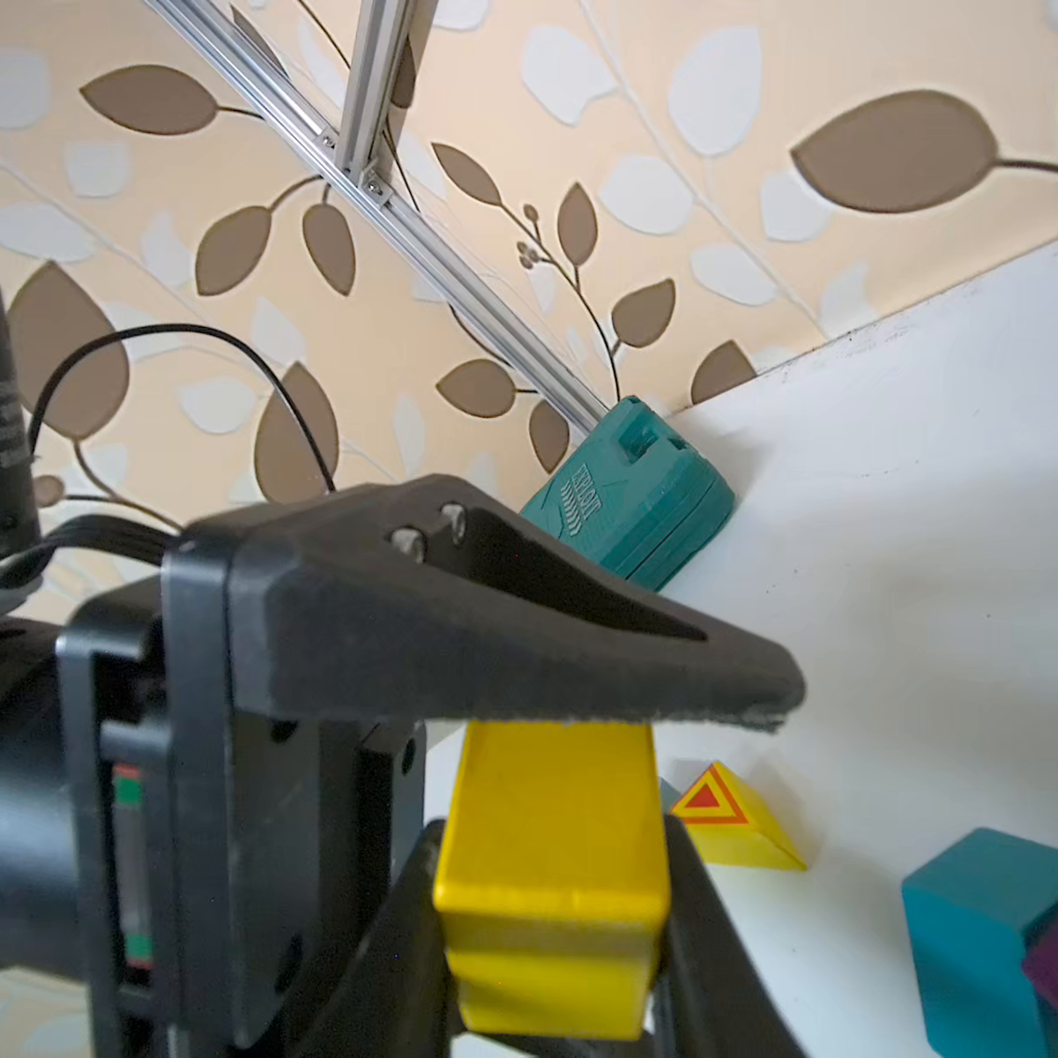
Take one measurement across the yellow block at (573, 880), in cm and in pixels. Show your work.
True size ≈ 2.9 cm
Edge pixels: (436, 879), (668, 881)
Apparent size = √((668 − 436)² + (881 − 879)²) = 232 px
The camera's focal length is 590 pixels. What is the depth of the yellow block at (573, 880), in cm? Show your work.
Depth = focal length × true size ÷ apparent size = 590 × 2.9 ÷ 232 = 7.4 cm
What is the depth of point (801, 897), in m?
0.209
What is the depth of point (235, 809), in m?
0.075
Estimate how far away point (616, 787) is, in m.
0.087
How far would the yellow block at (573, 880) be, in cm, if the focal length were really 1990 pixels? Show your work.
Depth = focal length × true size ÷ apparent size = 1990 × 2.9 ÷ 232 = 24.9 cm
